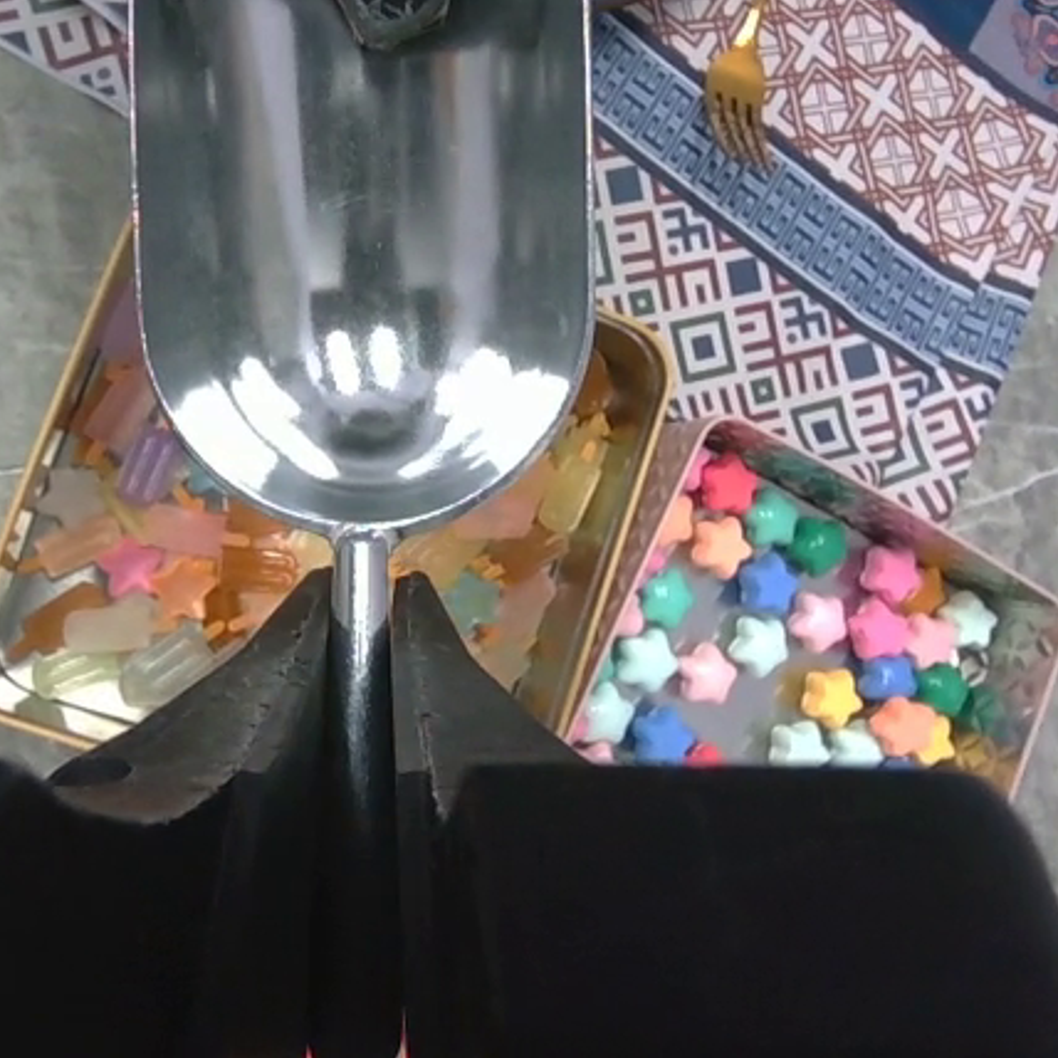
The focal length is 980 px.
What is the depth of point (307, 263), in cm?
12.3
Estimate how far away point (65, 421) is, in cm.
31.3
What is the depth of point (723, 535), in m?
0.367
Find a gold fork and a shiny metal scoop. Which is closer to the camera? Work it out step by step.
Gold fork: pixel (737, 58), depth ≈ 39.7 cm
Shiny metal scoop: pixel (359, 208), depth ≈ 12.3 cm
Depths: 12.3 < 39.7
Closer to the camera: shiny metal scoop
